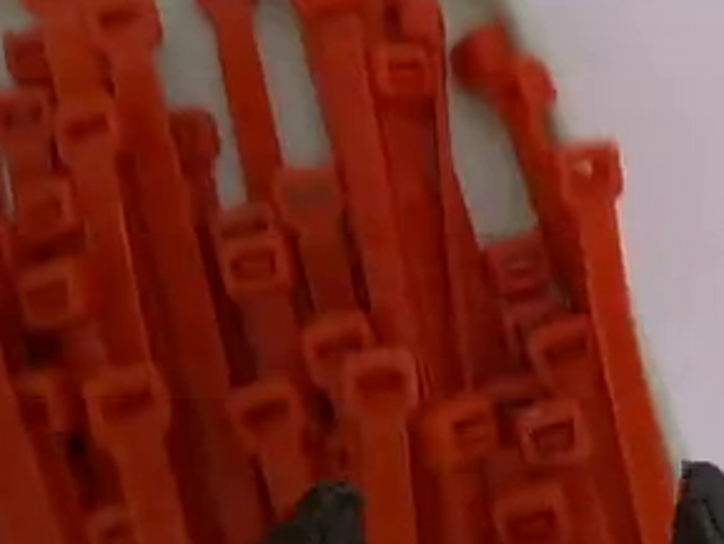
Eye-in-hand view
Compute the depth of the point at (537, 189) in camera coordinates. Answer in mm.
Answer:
137 millimetres
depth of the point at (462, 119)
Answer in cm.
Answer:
14.7 centimetres
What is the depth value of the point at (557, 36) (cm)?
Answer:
15.3 centimetres
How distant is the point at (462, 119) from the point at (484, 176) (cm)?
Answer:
1.0 centimetres
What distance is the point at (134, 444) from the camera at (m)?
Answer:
0.125 metres
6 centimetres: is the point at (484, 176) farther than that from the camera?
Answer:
Yes
